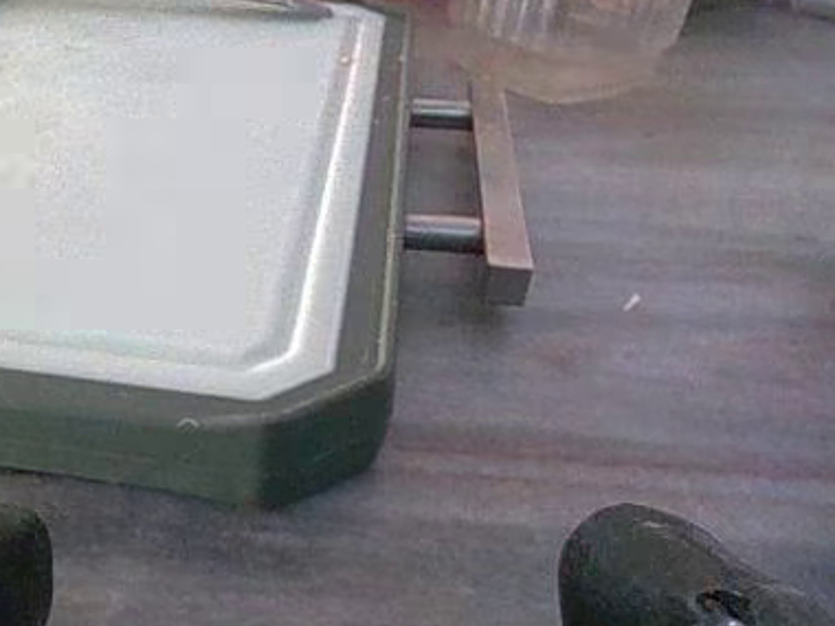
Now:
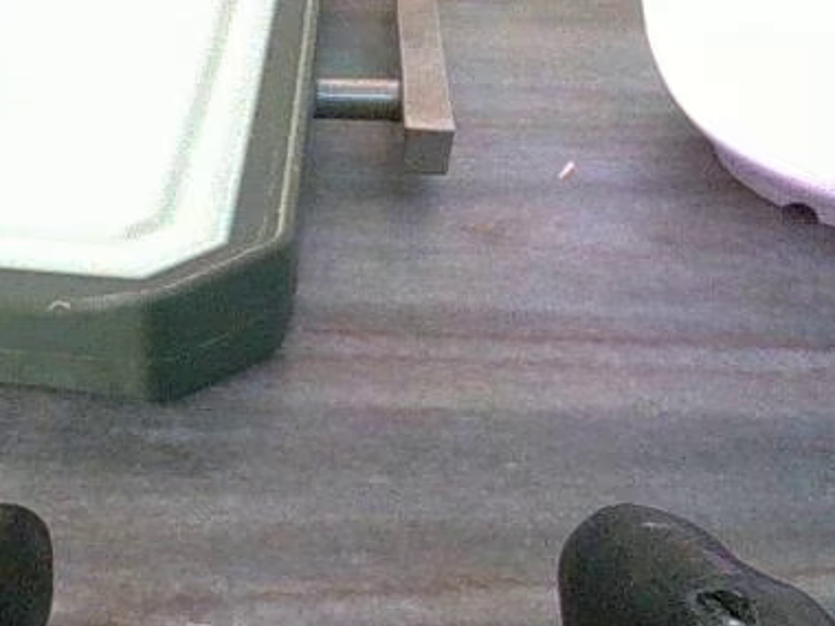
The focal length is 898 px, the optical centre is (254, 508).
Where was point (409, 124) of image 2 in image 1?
[492, 261]
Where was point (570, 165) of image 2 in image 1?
[635, 298]
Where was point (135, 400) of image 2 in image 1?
[245, 507]
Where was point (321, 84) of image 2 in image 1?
[409, 220]
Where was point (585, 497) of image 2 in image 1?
hidden
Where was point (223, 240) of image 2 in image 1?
[331, 368]
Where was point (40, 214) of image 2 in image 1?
[168, 337]
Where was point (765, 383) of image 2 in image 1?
[822, 514]
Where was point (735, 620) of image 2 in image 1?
on the gripper
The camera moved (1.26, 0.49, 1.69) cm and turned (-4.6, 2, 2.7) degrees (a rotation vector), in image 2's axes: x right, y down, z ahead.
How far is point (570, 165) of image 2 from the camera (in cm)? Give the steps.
In image 1: (635, 298)
Lens distortion: small
Without the rotation = (635, 298) rotated by (4.6, -2, -2.7) degrees = (595, 207)
Parallax in y = 207 − 165 = 42 px
Pixels from centre = 207 − 508 = -301 px
Depth = (focal length × move down − pixels from centre × move ahead) / parallax = (898 × 0.49 − (-301) × 1.69) / 42 = (440.02 − (-508.69)) / 42 = 948.71 / 42 = 22.6 cm
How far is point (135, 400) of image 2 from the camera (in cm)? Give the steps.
In image 1: (245, 507)
Lens distortion: small
Without the rotation = (245, 507) rotated by (4.6, -2, -2.7) degrees = (212, 436)
Parallax in x = 212 − 135 = 77 px
Pixels from centre = 212 − 254 = -42 px
Depth = (focal length × move right − pixels from centre × move ahead) / parallax = (898 × 1.26 − (-42) × 1.69) / 77 = (1131.48 − (-70.98)) / 77 = 1202.46 / 77 = 15.6 cm
